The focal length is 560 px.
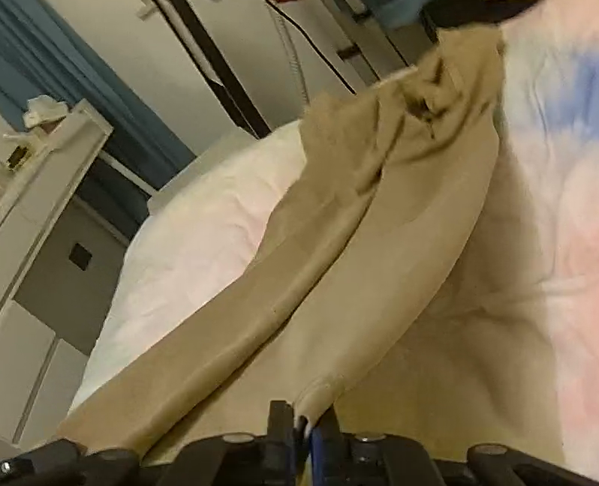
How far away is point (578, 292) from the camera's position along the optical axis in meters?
0.359

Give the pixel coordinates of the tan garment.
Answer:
(383, 235)

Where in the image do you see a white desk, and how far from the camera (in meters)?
(8, 280), 1.393 meters

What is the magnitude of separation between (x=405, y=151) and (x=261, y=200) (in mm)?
243

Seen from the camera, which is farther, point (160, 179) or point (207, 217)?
point (160, 179)

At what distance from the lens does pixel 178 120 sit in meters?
2.193

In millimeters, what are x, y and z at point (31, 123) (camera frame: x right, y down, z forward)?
(-1001, -465, 1898)

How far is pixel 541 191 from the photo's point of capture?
44.4cm

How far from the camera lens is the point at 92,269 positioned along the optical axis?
2.126 meters

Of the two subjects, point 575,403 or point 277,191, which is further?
point 277,191

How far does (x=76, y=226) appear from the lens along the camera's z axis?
2.138 meters

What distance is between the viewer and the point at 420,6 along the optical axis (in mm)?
1311

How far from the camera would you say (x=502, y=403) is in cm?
34.2

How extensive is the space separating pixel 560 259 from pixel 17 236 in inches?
58.49

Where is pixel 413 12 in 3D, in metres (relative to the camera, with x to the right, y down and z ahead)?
(0.290, -0.595, 1.328)

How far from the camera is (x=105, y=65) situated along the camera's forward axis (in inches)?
79.73

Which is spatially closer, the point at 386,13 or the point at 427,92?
the point at 427,92

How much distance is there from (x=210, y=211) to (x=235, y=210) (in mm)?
53

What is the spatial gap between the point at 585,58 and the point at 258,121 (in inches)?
40.57
